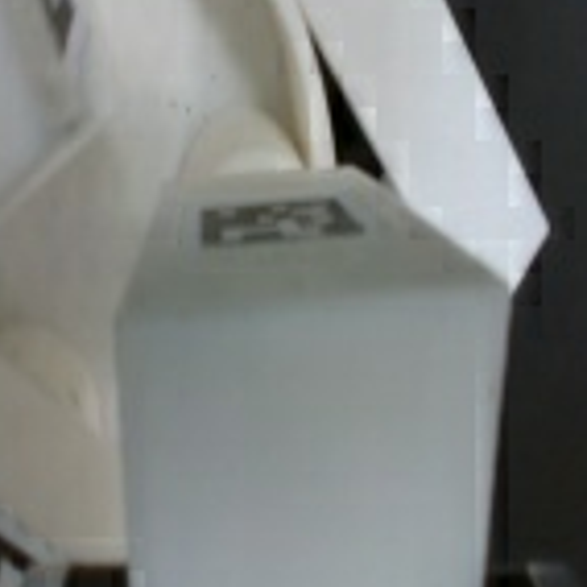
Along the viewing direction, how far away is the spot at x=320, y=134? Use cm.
About 13.3 cm
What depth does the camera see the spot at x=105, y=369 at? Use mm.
About 154 mm
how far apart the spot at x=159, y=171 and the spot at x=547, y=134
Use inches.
About 4.1 in
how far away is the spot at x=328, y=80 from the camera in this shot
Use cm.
About 15.0 cm
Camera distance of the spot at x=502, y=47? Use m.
About 0.169 m
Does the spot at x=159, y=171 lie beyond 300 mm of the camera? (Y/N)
N
